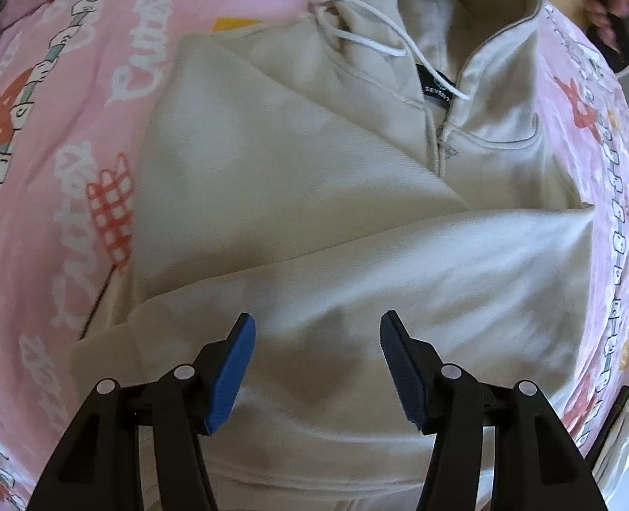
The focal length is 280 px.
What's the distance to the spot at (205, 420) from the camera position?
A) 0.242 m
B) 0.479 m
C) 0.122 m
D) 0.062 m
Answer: D) 0.062 m
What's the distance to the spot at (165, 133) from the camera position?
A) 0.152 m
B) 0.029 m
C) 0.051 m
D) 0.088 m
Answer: A) 0.152 m
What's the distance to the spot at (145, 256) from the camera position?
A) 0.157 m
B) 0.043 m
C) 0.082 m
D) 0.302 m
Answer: A) 0.157 m
